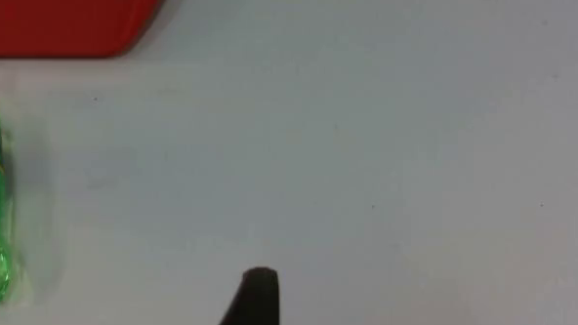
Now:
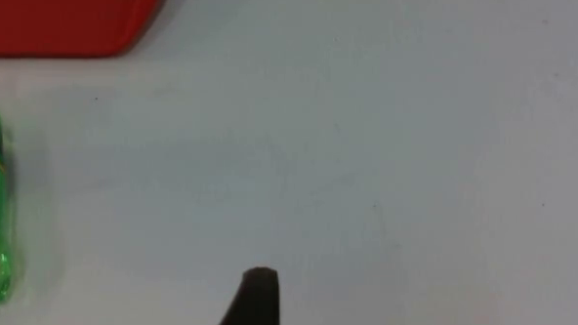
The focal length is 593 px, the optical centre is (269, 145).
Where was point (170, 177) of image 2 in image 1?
[169, 177]
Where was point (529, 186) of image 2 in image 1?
[527, 187]
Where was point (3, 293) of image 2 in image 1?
[2, 293]
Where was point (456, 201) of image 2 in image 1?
[454, 201]
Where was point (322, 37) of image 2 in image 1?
[321, 38]
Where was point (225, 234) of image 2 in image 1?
[223, 234]
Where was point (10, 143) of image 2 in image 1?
[9, 144]
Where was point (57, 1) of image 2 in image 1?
[56, 1]
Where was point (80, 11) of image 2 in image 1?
[79, 11]
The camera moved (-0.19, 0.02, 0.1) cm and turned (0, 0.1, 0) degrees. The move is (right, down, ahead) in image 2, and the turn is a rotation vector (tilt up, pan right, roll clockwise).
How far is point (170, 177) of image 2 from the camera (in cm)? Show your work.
Match in image 1: (169, 177)
Lens distortion: small
With the camera's turn undone = (169, 177) rotated by (0, -0.1, 0) degrees = (168, 177)
Shift in x = 168 − 170 = -2 px, too small to triangulate
Depth by eye ≈ 48.9 cm
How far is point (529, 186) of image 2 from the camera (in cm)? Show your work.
Match in image 1: (527, 187)
Lens distortion: small
With the camera's turn undone = (527, 187) rotated by (0, -0.1, 0) degrees = (526, 187)
Shift in x = 526 − 529 = -3 px, too small to triangulate
Depth by eye ≈ 46.1 cm
